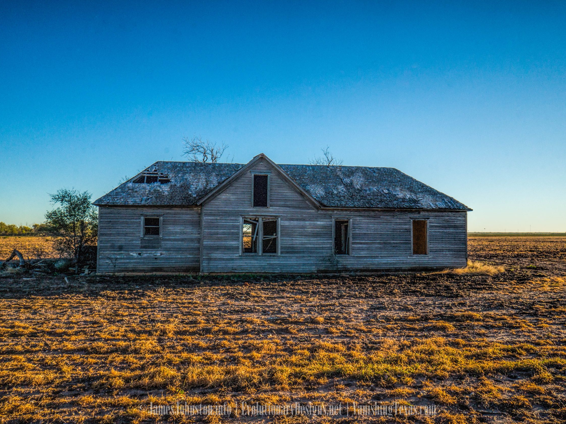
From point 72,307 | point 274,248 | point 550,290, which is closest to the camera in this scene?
point 72,307

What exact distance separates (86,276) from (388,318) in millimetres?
14073

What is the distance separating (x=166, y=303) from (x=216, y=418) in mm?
6689

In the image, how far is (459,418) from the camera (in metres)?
3.89

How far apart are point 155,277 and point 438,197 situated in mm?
16147

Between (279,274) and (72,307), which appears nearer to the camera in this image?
(72,307)

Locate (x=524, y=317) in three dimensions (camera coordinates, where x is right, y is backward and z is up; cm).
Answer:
(675, -849, -294)

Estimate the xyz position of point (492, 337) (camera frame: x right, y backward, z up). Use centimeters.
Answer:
(471, -685, -283)

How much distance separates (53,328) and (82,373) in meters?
3.00

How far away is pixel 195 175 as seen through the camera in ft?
58.8

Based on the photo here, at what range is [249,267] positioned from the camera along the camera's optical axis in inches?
615

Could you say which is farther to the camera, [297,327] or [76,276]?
[76,276]

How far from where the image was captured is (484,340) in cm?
658

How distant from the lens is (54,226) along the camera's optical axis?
17.5m

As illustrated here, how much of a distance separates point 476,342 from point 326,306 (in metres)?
4.19

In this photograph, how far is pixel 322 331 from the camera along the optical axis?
23.6 feet

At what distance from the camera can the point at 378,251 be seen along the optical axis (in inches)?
661

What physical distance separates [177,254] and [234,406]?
12587mm

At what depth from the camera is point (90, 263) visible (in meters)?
17.0

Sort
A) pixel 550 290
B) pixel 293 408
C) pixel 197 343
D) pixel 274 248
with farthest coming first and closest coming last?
pixel 274 248
pixel 550 290
pixel 197 343
pixel 293 408

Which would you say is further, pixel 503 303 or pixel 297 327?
pixel 503 303

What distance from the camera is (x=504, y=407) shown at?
13.8 ft

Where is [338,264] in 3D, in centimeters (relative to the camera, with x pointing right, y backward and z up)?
(297, -1632, -281)
